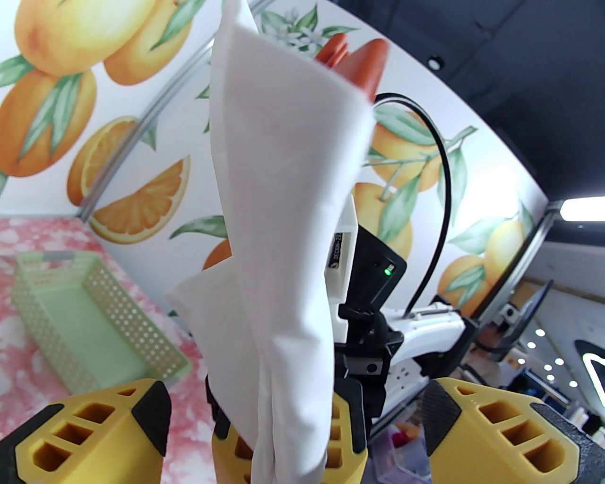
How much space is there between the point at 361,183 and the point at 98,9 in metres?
0.695

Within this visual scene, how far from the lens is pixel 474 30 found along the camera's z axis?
2.099 meters

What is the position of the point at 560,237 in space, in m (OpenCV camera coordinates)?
(2.917, -0.056, 2.514)

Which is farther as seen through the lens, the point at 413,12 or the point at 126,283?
the point at 413,12

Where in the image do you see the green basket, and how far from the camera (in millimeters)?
(28,288), 319 millimeters

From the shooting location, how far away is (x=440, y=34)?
8.191 feet

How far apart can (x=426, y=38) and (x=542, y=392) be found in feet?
15.660

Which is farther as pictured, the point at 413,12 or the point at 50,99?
the point at 413,12

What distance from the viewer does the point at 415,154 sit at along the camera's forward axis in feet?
2.375

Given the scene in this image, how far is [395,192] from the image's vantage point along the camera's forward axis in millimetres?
733

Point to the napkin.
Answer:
(283,236)

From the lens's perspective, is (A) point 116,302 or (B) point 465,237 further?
(B) point 465,237

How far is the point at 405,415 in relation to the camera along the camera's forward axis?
832 mm

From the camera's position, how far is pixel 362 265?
0.221 m

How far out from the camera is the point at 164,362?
1.641 ft

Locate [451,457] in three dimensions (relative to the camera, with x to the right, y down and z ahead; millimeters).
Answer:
(45, 61, 65)

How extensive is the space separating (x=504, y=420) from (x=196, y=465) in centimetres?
48.9

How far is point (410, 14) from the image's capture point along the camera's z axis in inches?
100.87

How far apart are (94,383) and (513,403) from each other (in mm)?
409
